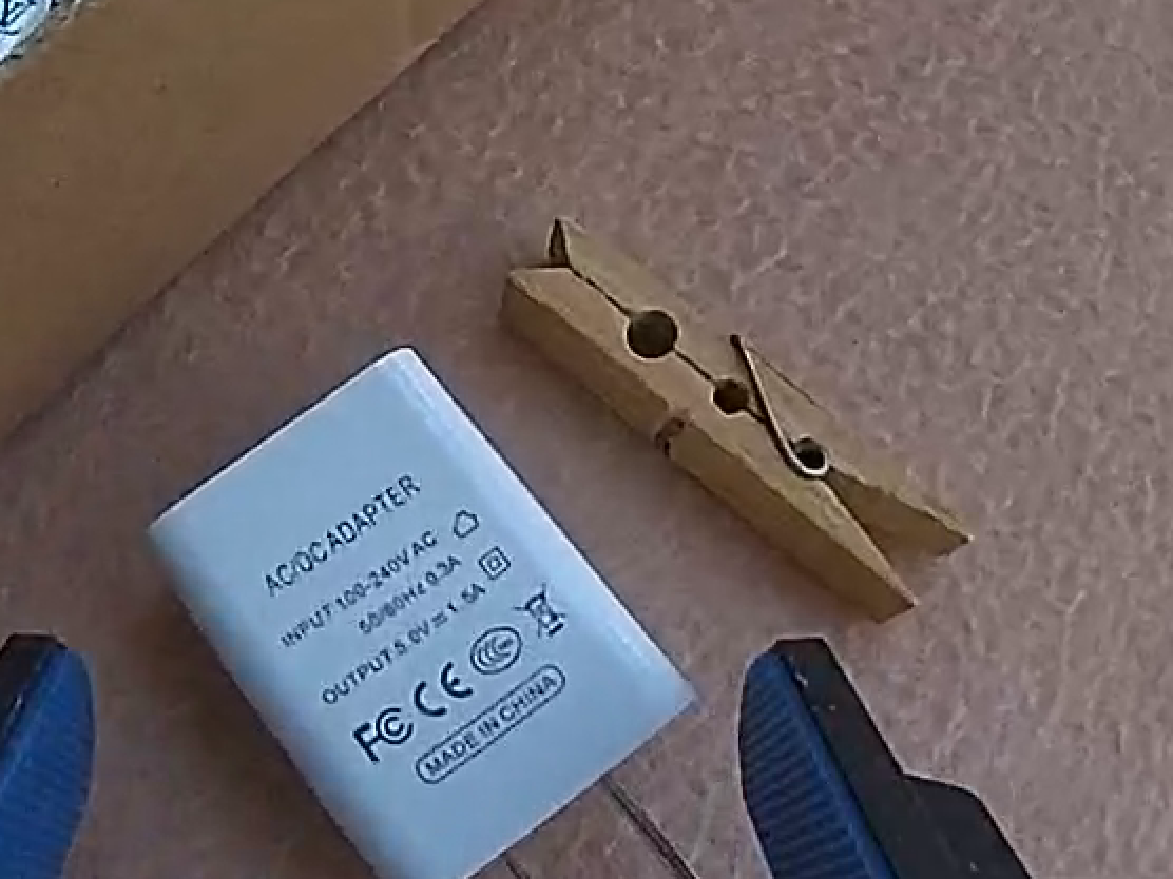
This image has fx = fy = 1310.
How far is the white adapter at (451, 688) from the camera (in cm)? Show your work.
Real size ≈ 3.4 cm
Edges: (316, 792), (598, 575)
Apparent size = √((598 − 316)² + (792 − 575)²) = 356 px
Depth = focal length × real size / apparent size = 1310 × 3.4 / 356 = 12.5 cm
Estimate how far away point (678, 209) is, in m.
0.160
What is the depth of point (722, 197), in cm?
16.0
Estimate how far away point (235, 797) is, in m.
0.136
